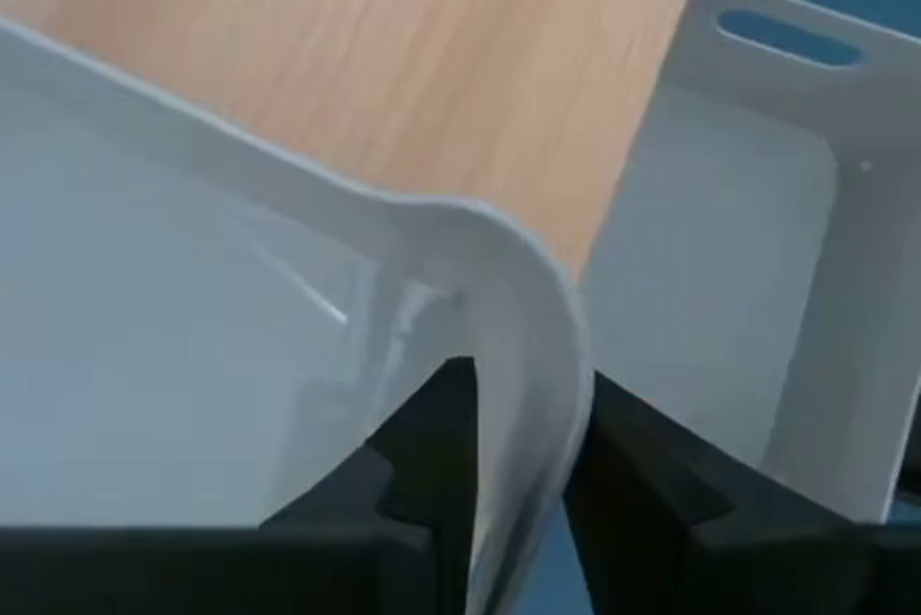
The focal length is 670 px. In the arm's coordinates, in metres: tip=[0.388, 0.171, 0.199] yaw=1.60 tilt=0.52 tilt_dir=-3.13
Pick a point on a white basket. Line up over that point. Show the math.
White basket: pixel (106, 373)
Where the gripper would land: (524, 393)
Offset right in the picture: about -0.097 m
Offset up in the picture: about 0.005 m
Picture right, in the arm's axes = (cos(yaw), sin(yaw)) = (cos(1.60), sin(1.60)) = (-0.029, 1.000)
Picture up, in the arm's axes = (-sin(yaw), cos(yaw)) = (-1.000, -0.029)
Move = offset right * picture right + offset up * picture up = -0.097 * (-0.029, 1.000) + 0.005 * (-1.000, -0.029) = (-0.002, -0.097) m
Target = tip + move = (0.388, 0.171) + (-0.002, -0.097) = (0.386, 0.074) m
Distance to move = sqrt((-0.002)^2 + (-0.097)^2) = 0.097 m
Lined up before moving (within 0.02 m)? 0.097 >= 0.02, so no
